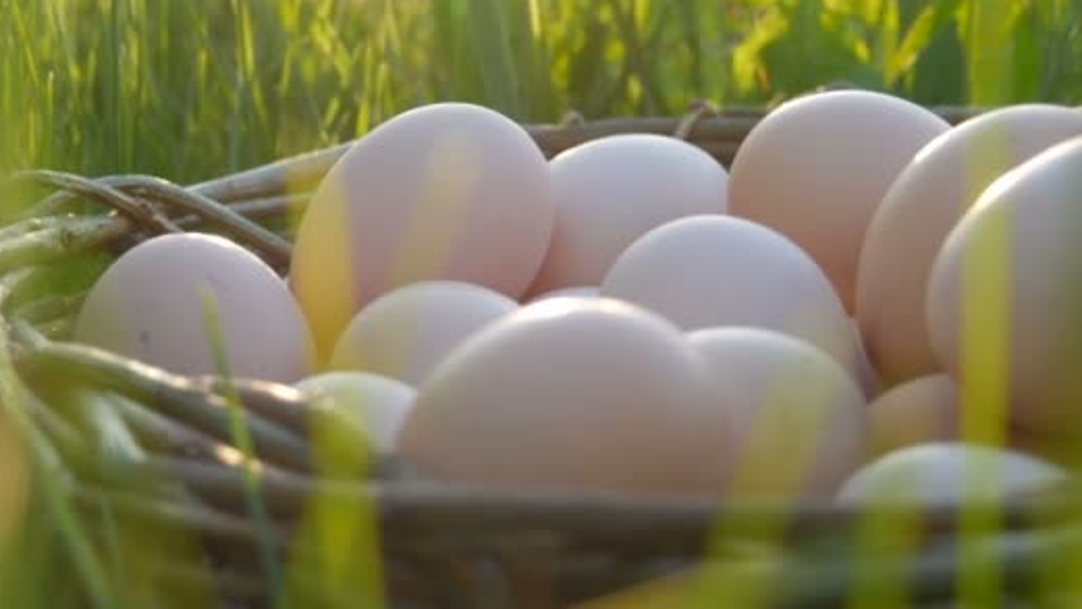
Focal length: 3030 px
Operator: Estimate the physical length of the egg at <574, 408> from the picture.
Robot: 5.2 centimeters.
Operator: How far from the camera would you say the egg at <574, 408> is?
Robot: 50.3 centimeters.
